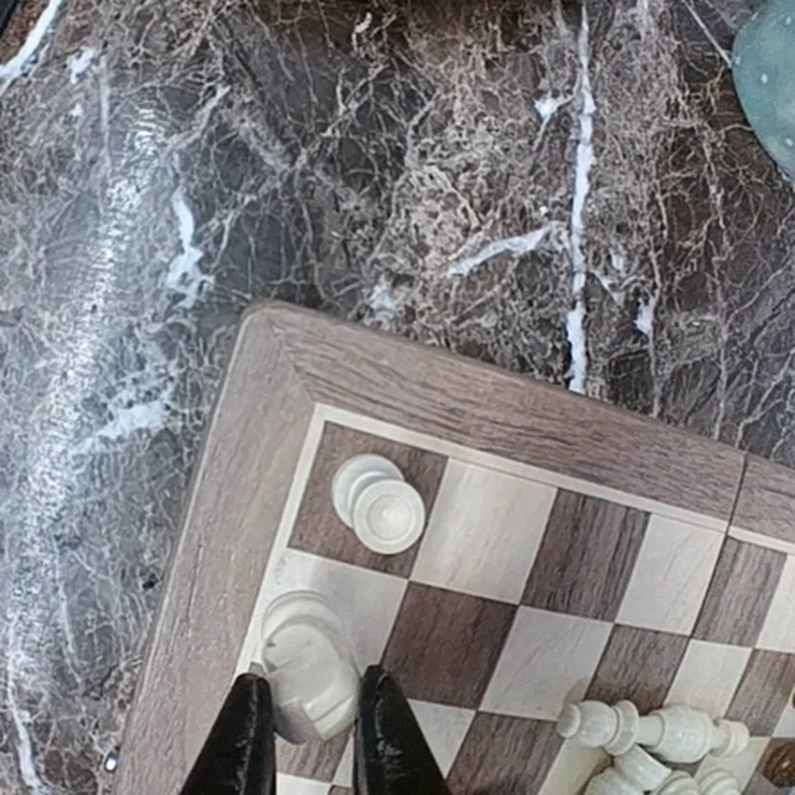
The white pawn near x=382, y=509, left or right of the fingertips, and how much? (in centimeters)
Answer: 1.5 cm to the right to line up with the white pawn near x=382, y=509.
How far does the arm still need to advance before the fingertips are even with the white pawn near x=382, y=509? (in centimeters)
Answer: Approximately 4.3 cm.
